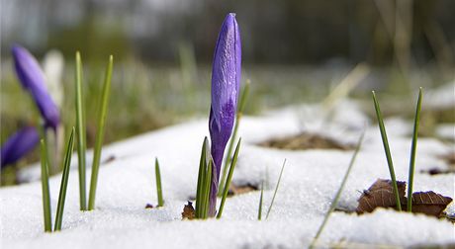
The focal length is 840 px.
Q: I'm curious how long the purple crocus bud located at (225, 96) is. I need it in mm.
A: 89mm
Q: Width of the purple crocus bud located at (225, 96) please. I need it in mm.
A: 11mm
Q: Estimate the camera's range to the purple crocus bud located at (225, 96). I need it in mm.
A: 372mm
